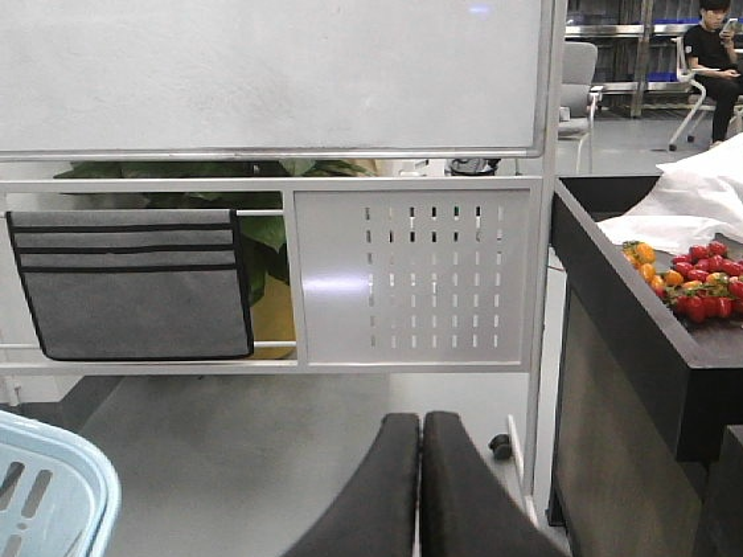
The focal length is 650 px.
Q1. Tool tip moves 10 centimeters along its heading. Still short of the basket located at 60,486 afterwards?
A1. Yes.

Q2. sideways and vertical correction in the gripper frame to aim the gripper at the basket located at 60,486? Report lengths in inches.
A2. 8 left, then 7 down

